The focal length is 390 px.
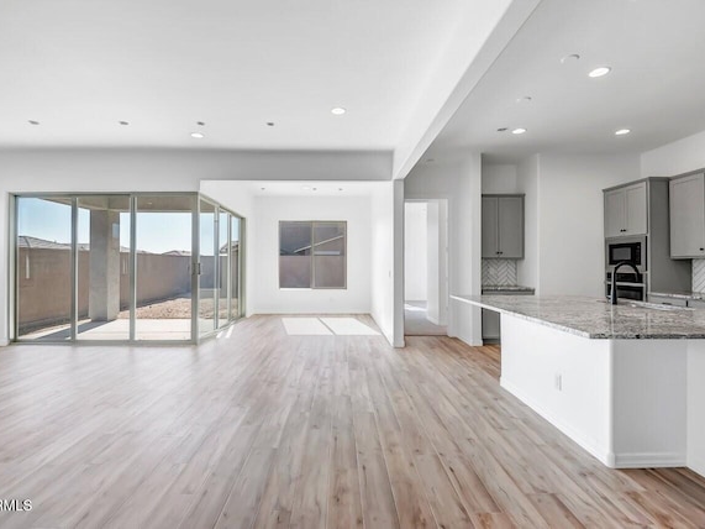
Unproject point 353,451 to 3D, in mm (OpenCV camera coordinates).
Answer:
(5, 1174, 2429)

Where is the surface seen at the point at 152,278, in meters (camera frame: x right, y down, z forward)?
(-2.88, 0.20, 5.47)

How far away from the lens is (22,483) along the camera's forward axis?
6.65 ft

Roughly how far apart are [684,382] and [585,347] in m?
0.50

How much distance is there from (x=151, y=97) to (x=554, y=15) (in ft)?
11.1

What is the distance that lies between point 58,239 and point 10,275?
80 cm

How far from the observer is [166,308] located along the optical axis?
5.61 metres

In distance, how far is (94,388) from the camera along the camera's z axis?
3555 millimetres

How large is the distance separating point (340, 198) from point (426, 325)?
356 centimetres

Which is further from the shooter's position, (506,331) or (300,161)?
(300,161)

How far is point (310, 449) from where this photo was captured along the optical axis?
245cm

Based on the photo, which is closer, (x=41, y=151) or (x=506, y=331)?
(x=506, y=331)

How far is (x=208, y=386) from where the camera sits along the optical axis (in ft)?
12.0

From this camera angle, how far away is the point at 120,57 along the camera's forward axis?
291 centimetres

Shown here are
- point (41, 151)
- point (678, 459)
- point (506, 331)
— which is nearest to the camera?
point (678, 459)

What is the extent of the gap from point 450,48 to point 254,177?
3.31 metres

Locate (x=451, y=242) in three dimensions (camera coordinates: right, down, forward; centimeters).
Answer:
(154, -34, 612)

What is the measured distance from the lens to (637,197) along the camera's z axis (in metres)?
4.95

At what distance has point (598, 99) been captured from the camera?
369 cm

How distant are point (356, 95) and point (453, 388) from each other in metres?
2.90

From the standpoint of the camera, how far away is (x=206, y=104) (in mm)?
3798

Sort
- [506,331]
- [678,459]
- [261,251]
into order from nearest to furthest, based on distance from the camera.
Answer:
[678,459] < [506,331] < [261,251]

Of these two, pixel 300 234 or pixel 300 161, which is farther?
pixel 300 234
